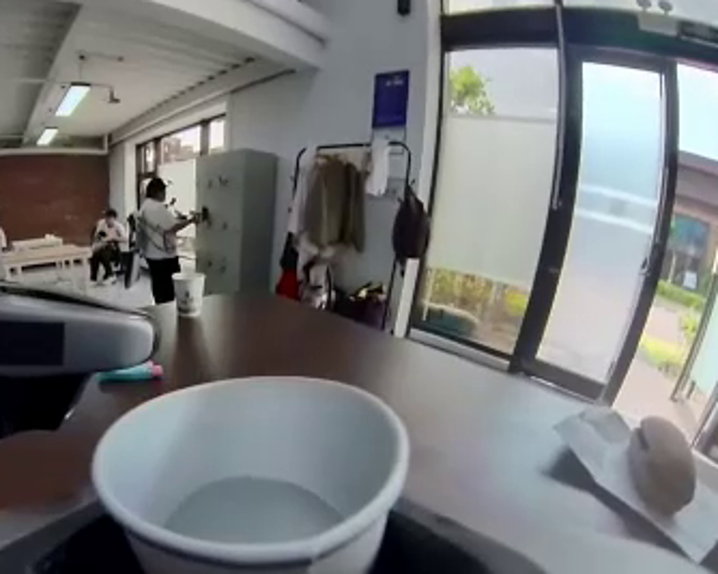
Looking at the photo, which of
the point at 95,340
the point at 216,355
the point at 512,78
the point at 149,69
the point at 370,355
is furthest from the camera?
the point at 149,69

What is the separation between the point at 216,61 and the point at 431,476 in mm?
4210

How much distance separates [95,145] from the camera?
465.1cm

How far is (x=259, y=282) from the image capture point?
341.2cm

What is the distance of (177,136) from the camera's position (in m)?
4.567

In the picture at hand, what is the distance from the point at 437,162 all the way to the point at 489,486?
2762 millimetres

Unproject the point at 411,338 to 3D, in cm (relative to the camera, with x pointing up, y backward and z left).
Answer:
(-46.1, -301.9, -48.7)

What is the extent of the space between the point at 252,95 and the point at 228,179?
1.137 meters

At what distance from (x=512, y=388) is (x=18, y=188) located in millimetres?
7264

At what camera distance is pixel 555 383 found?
2427mm

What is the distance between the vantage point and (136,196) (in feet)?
16.103

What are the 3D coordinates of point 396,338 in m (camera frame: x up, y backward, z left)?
(-0.108, -0.702, -0.082)

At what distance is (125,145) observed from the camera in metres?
4.653

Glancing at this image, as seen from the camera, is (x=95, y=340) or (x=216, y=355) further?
(x=216, y=355)

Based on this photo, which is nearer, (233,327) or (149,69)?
(233,327)

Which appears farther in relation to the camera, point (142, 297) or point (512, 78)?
point (142, 297)

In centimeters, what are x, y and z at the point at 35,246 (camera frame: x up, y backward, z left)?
(82.8, -339.1, 486.5)

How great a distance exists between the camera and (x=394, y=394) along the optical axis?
1.544 feet

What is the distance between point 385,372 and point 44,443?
0.493 metres

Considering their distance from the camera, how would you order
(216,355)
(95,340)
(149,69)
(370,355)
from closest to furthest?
(95,340), (216,355), (370,355), (149,69)

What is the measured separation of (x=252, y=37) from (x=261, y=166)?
1214 millimetres

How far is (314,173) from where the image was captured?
2502mm

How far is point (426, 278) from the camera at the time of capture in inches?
116.28
